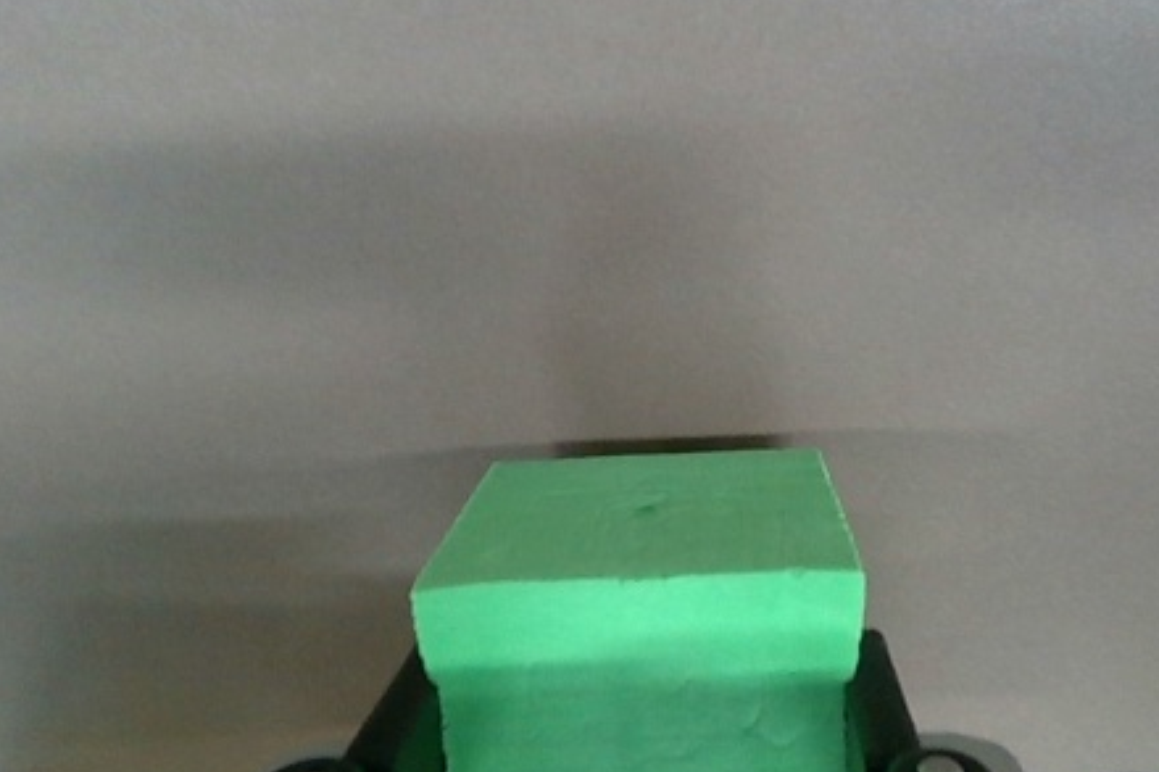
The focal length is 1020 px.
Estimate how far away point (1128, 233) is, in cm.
19.2
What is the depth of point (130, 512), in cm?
21.3
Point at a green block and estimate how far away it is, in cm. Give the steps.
Location: (638, 623)
Opposite edges: (441, 691), (841, 691)
Size in the image = 841 - 441 = 400 px
Physical size ~ 5.3 cm
Depth = focal length * physical size / size in the image = 1020 * 5.3 / 400 = 13.5 cm
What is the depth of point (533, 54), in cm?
18.6
